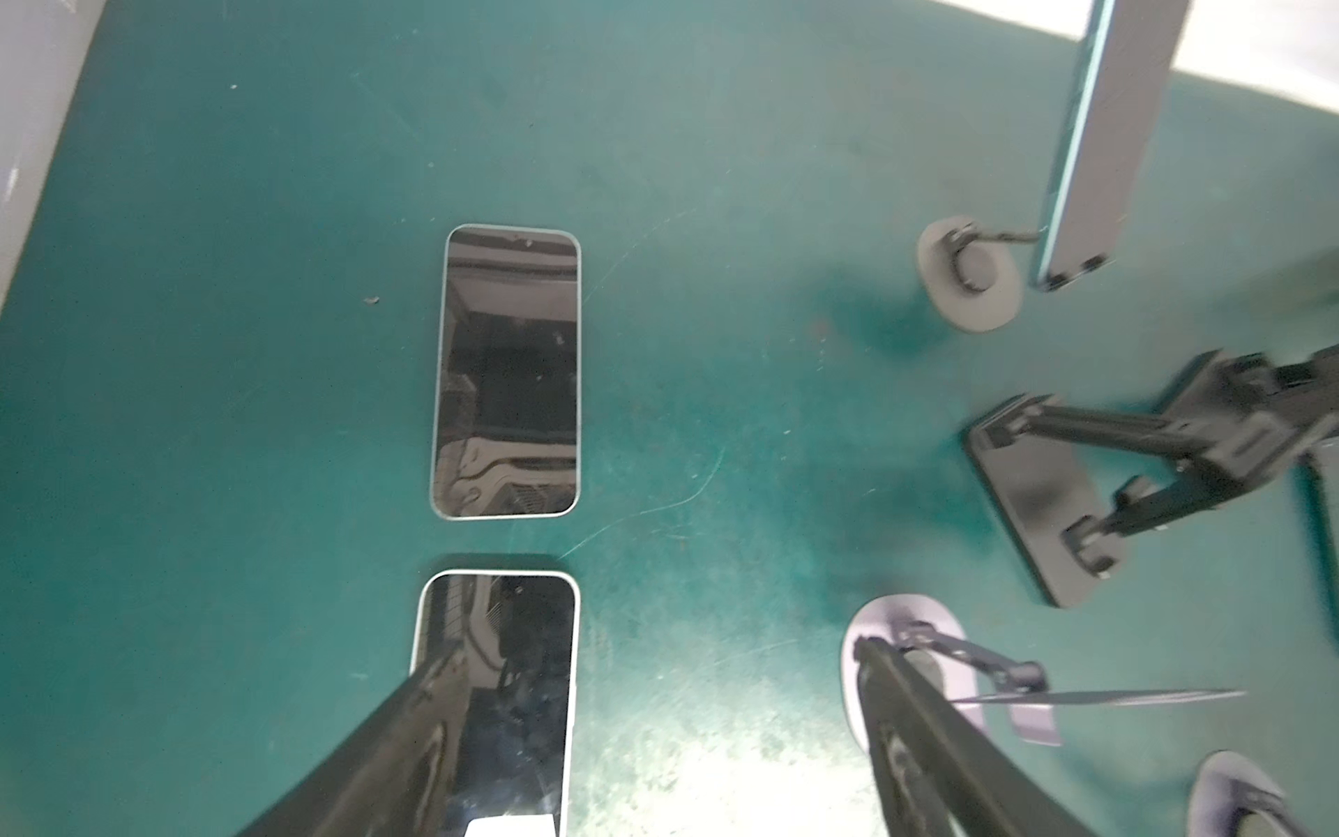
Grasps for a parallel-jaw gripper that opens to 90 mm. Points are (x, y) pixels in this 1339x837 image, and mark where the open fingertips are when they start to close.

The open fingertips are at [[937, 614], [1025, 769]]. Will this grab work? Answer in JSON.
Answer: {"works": true}

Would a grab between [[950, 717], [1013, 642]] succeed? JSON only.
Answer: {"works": true}

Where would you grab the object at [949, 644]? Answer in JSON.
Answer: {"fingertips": [[956, 712], [1010, 650]]}

